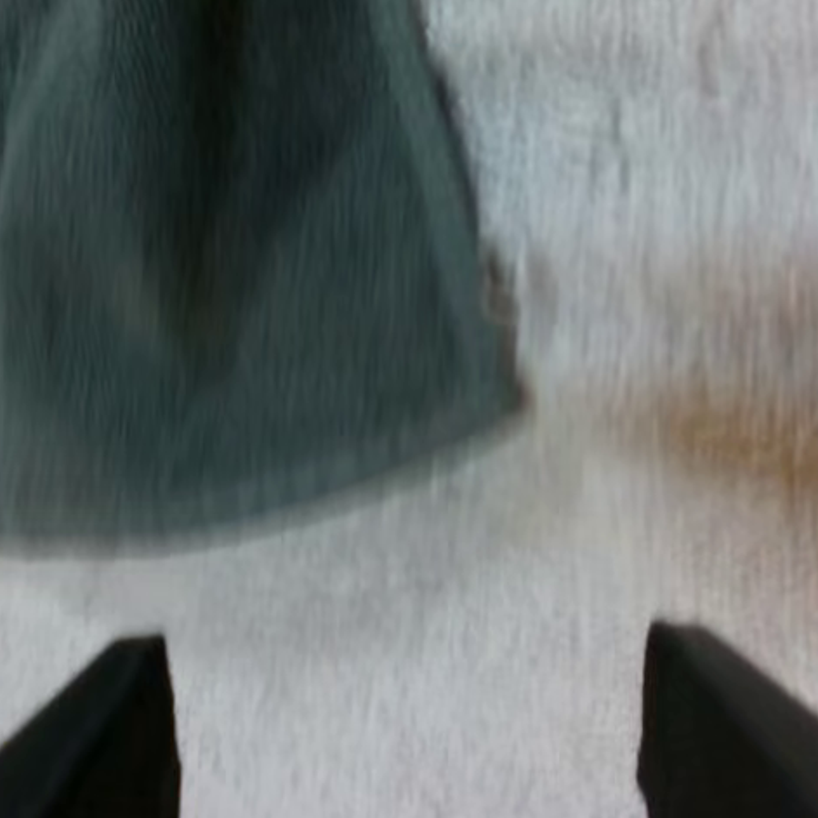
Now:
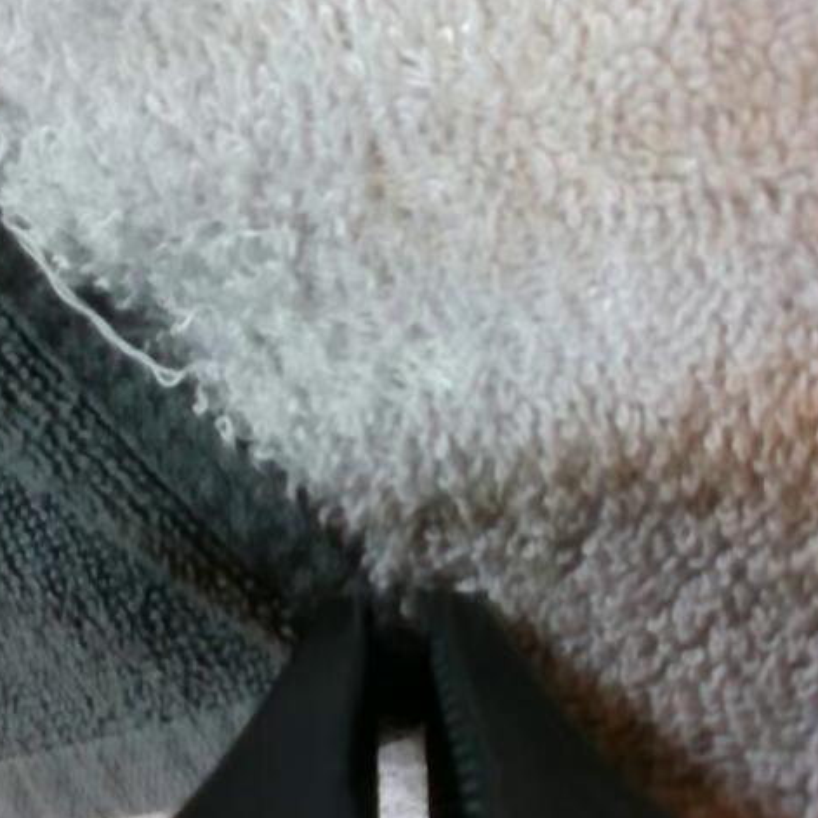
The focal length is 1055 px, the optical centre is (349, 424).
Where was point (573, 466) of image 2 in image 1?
out of view
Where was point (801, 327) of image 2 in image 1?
out of view
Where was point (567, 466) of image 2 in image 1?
out of view
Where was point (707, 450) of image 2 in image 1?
out of view
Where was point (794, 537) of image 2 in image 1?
out of view
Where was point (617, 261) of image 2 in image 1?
out of view
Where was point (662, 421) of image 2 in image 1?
out of view
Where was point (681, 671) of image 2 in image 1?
out of view
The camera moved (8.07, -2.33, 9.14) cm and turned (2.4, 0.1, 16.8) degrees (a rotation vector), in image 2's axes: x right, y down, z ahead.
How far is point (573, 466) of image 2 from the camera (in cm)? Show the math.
Same point in image 1: out of view, so can't triangulate
Depth by eye ≈ 11.3 cm
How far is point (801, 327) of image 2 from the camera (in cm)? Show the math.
Same point in image 1: out of view, so can't triangulate
Depth by eye ≈ 10.3 cm
